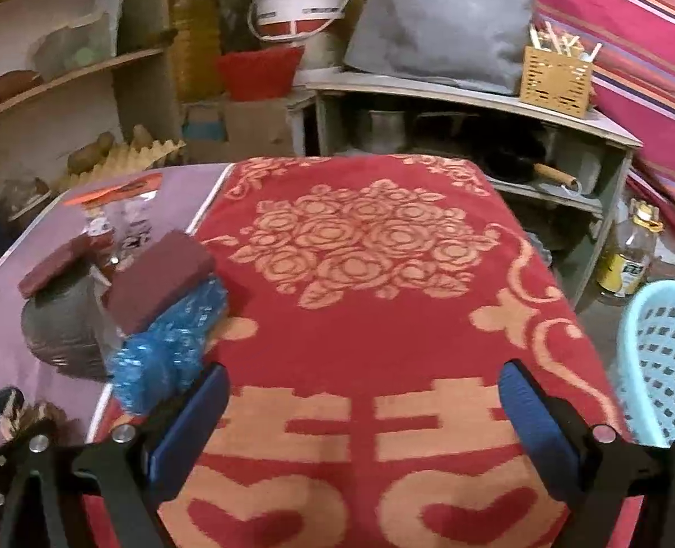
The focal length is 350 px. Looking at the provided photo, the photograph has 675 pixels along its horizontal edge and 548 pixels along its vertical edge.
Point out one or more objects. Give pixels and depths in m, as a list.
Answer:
- red cloth (372,287): 0.258 m
- blue bag (165,349): 0.175 m
- white bucket (299,2): 0.714 m

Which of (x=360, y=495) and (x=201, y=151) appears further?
(x=201, y=151)

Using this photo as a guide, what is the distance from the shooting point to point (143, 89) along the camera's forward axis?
70.9 cm

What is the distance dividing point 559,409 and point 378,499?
10.5 centimetres

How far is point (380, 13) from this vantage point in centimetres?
69.0

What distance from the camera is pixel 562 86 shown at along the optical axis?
1.697ft

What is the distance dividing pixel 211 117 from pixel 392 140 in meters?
0.46

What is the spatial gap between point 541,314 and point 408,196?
202 millimetres

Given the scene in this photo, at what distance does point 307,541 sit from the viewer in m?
0.12

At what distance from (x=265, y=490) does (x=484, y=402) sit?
128 mm

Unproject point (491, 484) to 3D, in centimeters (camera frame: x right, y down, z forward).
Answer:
(7.5, 10.7, 13.7)

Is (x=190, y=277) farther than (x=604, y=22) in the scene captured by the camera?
No

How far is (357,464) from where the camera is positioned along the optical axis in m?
0.15

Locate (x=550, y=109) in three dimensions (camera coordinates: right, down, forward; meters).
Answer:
(0.442, -0.345, 0.563)

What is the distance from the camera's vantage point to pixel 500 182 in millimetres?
706

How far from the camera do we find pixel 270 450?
0.532 feet

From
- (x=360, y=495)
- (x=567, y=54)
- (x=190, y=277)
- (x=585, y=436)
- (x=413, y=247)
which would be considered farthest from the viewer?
(x=567, y=54)

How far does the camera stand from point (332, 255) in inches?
11.48
